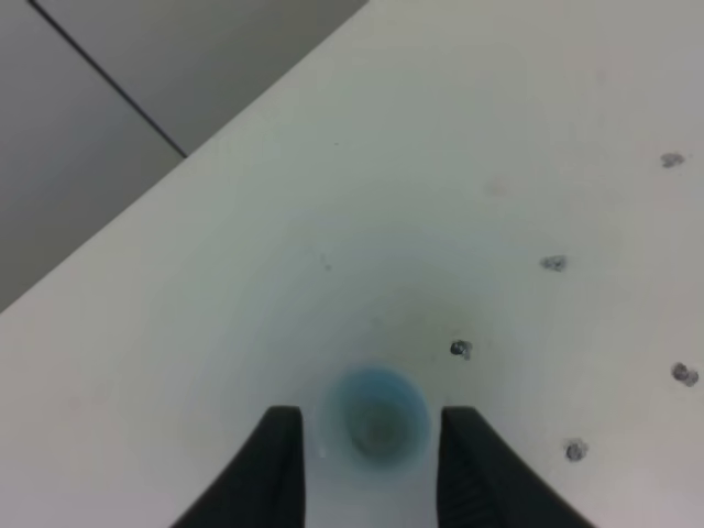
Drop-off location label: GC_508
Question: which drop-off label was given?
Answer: The drop-off label is GC_508.

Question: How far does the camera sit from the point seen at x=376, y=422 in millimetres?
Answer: I'd say 362 mm.

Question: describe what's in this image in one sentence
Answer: A dark two-fingered gripper is over a pale surface with a round, blurry light-blue object between its fingertips, a few dark spots to the right and a grey area in the upper left corner.

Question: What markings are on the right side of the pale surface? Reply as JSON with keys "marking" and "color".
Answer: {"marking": "small scattered spots", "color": "dark grey"}

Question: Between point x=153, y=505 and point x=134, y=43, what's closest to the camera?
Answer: Point x=153, y=505, by the look of it.

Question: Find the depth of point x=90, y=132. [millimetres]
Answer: It's roughly 461 mm from the lens.

